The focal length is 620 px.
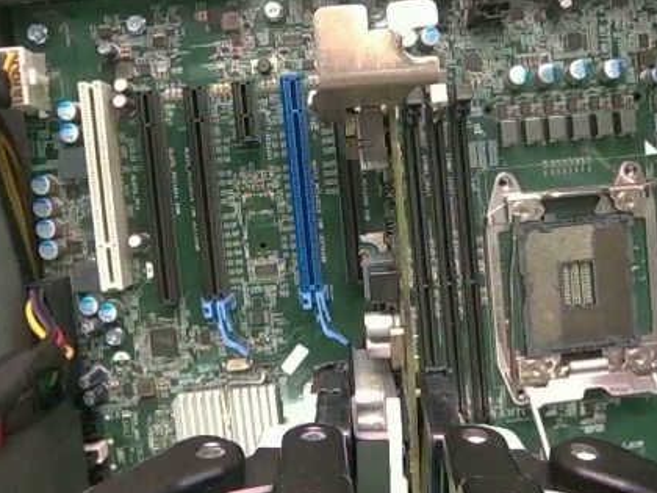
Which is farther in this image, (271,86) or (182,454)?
(271,86)

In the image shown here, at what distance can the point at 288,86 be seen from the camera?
0.255 metres

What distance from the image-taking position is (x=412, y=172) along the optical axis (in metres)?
0.262

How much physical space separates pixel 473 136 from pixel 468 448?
0.589 feet

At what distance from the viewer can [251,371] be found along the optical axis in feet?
0.892

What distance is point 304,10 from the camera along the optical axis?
0.257 meters

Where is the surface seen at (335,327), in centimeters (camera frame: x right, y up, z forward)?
(0.3, -3.5, 27.0)

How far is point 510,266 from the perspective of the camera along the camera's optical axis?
0.875 ft

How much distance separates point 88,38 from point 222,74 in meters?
0.059

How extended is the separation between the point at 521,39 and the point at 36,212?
218 millimetres

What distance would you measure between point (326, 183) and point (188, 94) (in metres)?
0.070

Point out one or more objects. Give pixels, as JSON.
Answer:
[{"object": "gpu", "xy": [396, 293]}]

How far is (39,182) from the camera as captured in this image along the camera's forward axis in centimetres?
25.8

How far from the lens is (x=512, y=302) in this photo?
10.51 inches

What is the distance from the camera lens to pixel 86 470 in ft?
0.843

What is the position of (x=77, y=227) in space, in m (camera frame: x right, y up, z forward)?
(-0.107, 0.008, 0.265)

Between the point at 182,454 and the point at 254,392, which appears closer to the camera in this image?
the point at 182,454

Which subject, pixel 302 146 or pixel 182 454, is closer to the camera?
pixel 182 454
